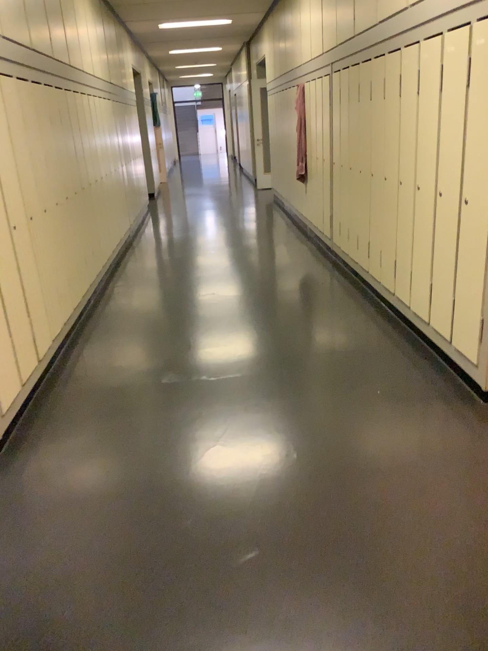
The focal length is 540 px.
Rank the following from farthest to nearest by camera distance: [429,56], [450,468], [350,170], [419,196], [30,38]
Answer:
1. [350,170]
2. [30,38]
3. [419,196]
4. [429,56]
5. [450,468]

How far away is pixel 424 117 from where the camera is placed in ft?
9.94

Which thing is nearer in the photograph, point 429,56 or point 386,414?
point 386,414

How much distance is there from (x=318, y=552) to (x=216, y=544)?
37 cm

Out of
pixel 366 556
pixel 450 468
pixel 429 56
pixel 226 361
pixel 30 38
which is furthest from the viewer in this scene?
pixel 30 38

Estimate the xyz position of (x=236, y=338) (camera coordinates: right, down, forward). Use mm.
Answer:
(-45, 138, 3783)

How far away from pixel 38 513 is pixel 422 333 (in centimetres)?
249

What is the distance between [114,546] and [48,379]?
161 cm

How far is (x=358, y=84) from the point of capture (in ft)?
13.7

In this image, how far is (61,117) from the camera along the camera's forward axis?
422cm

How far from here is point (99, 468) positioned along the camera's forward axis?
2.46 metres

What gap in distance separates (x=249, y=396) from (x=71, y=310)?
5.58 feet

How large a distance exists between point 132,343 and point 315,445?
5.80 feet

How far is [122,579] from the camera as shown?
1844 millimetres

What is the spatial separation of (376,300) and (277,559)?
274 centimetres

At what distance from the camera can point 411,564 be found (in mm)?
1817

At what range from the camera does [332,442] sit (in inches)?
99.3

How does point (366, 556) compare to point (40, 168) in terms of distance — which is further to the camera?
point (40, 168)

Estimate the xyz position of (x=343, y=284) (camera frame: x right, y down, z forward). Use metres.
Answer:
(0.86, -0.29, 4.68)

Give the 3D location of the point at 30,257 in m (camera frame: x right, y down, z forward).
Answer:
(-1.23, -0.35, 3.14)

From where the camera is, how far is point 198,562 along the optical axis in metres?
1.90

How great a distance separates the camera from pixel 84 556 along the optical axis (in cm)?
195

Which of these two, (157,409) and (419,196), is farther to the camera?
(419,196)
